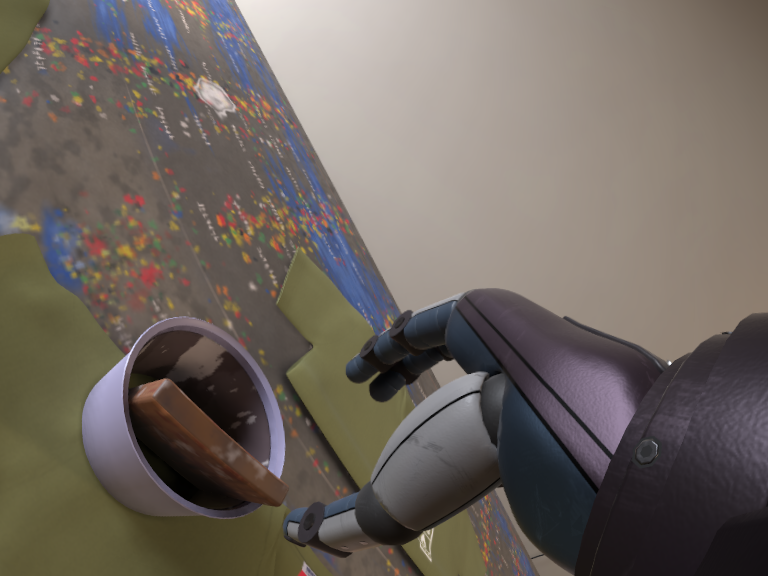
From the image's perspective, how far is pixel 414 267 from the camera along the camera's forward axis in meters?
1.076

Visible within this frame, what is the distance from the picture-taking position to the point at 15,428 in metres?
0.151

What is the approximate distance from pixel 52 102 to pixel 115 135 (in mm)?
84

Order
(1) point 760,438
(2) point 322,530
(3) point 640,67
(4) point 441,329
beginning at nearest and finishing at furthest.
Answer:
1. (1) point 760,438
2. (2) point 322,530
3. (4) point 441,329
4. (3) point 640,67

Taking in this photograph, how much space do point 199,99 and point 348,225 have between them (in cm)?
46.8

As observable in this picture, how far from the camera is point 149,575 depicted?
0.581 feet

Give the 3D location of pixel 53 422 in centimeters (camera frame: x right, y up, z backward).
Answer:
(-20.6, -8.4, -17.7)

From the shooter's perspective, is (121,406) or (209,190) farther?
(209,190)

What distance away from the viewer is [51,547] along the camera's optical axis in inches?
5.18

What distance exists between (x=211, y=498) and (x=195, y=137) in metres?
0.452

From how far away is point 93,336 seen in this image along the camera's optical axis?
0.235 m

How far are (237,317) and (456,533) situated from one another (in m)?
0.569

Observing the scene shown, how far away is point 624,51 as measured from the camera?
0.817 m

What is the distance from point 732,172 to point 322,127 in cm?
122.3

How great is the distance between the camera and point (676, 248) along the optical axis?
2.956 feet

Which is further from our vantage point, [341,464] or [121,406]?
[341,464]

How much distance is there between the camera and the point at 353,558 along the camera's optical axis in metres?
0.378

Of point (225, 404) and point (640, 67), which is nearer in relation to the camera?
point (225, 404)

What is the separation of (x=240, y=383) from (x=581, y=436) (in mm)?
265

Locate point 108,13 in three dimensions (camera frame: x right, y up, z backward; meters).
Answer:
(-0.384, 0.382, -0.362)

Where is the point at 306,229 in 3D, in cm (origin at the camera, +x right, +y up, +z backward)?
(-13.7, 10.4, -68.8)

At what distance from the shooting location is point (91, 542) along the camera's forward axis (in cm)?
15.7

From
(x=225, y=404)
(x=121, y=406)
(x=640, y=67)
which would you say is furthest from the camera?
(x=640, y=67)
